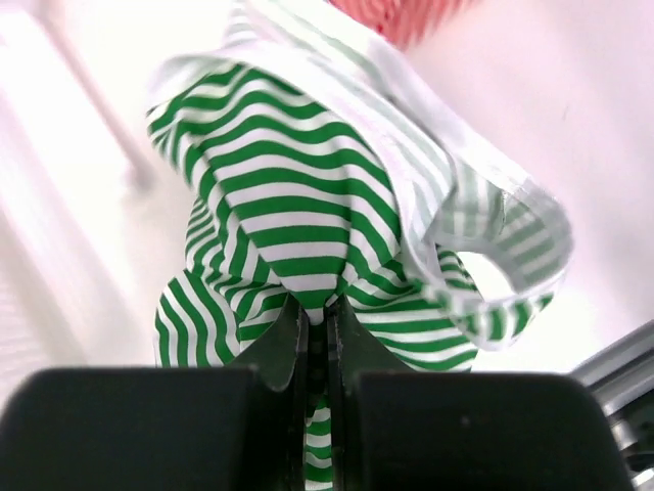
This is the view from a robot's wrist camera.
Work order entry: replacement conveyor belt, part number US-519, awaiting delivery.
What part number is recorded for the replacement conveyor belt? The recorded part number is US-519.
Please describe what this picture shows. A black two-jawed gripper is pinching a crumpled green and white striped cloth above a pale surface, with part of a red striped item visible at the top edge.
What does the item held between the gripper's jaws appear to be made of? It appears to be made of thin, flexible fabric.
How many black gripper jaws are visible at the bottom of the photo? Two jaws.
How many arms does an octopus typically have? An octopus typically has eight arms.
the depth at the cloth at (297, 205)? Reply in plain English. It's 13.6 centimetres away.
